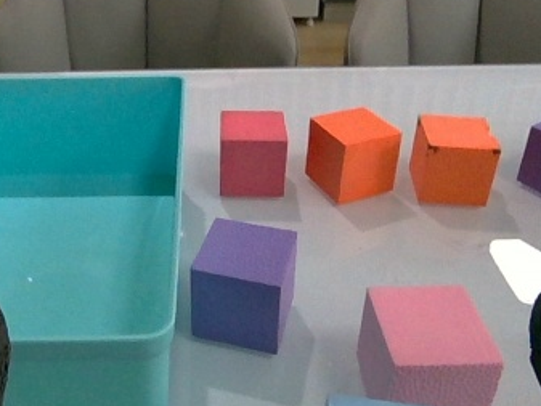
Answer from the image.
With 19 cm more along my pointing direction, would I still be short of the block at (243, 268)? Yes or no? -> Yes
